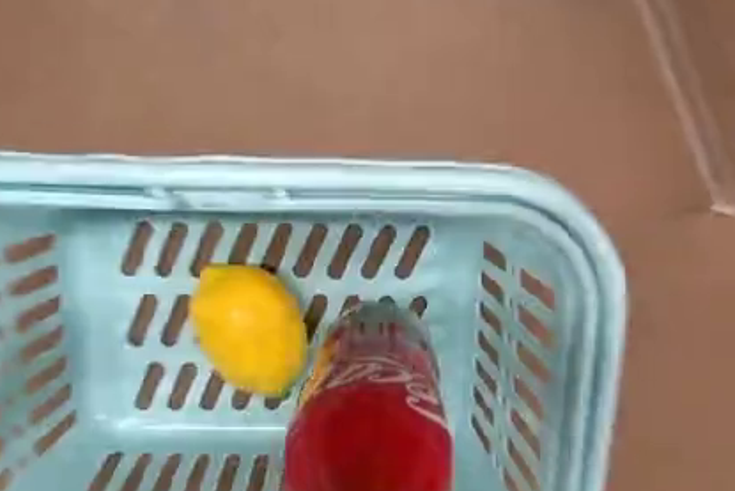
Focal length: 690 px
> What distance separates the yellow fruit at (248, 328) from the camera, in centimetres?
39.6 centimetres
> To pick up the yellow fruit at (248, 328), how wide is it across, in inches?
2.6 inches
